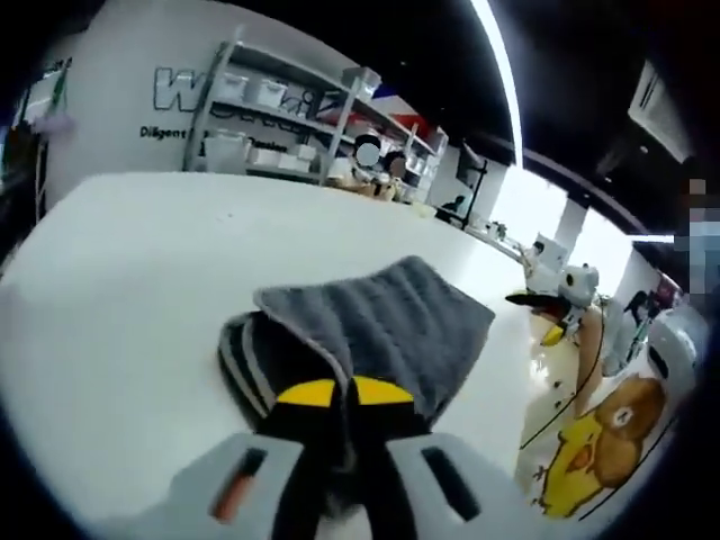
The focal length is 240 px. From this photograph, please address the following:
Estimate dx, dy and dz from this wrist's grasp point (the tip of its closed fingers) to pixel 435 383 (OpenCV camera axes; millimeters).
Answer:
(75, 50, 58)

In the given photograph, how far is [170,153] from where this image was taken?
163.1 cm

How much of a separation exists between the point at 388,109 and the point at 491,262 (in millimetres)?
3897

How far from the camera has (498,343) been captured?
0.32 meters

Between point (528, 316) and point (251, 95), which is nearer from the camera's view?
point (528, 316)

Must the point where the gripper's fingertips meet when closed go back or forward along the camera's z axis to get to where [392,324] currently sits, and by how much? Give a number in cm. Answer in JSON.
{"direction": "forward", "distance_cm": 11.4}

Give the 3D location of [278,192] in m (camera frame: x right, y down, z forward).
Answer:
(-0.276, -0.281, 0.802)

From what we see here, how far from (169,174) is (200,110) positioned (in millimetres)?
1761

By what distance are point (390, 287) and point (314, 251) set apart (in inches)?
6.76

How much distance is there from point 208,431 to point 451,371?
21.9 cm

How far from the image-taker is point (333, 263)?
398 millimetres

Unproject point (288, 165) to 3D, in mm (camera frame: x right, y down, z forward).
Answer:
(-680, -1081, 2229)

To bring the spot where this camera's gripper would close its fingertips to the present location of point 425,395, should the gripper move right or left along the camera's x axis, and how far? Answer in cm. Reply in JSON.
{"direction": "right", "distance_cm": 6.2}

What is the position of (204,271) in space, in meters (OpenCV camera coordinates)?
(-0.185, 0.002, 0.251)

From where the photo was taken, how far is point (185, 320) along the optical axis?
0.18 m

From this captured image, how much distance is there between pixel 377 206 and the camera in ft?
4.18

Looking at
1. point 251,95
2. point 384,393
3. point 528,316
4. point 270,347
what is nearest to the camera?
point 384,393

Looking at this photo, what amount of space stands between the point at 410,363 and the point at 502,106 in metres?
4.45

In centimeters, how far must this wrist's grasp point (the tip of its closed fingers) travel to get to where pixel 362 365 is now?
6.4

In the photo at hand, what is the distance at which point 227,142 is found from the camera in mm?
1233

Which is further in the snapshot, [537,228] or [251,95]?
[537,228]

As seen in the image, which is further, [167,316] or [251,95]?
[251,95]

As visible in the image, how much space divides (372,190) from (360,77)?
74.16 inches

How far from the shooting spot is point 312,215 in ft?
2.09

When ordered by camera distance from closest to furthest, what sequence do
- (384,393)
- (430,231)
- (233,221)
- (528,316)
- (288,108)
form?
1. (384,393)
2. (233,221)
3. (528,316)
4. (430,231)
5. (288,108)

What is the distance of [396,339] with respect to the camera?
0.22 m

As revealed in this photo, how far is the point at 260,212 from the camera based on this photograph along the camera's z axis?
1.738 feet
